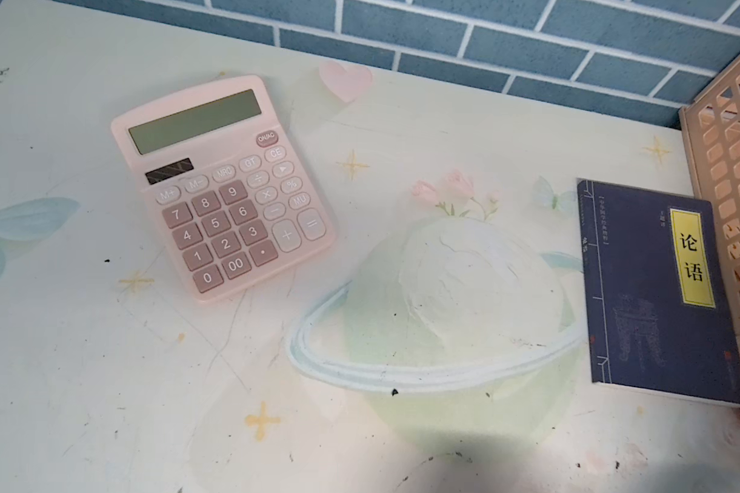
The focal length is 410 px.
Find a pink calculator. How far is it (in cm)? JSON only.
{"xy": [236, 207], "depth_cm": 30.6}
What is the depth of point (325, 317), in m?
0.310
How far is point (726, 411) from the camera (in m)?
0.343
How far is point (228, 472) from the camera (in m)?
0.265
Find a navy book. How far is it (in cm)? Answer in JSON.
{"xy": [657, 303], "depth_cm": 35.8}
